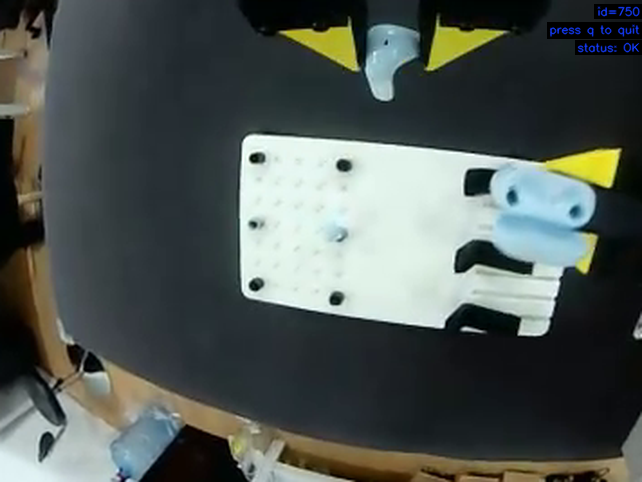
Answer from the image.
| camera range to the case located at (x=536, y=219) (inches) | 6.1 |
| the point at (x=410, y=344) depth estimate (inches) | 13.7 |
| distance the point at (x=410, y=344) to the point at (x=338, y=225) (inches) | 5.2 |
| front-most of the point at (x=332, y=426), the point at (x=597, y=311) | point at (x=597, y=311) |
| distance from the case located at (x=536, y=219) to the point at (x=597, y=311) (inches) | 8.7 |
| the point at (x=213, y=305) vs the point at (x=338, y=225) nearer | point at (x=338, y=225) |
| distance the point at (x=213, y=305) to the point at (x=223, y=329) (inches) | 1.1 |
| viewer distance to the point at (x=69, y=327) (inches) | 20.5 |
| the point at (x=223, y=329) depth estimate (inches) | 16.1 |
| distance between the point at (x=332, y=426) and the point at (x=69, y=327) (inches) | 17.6 |
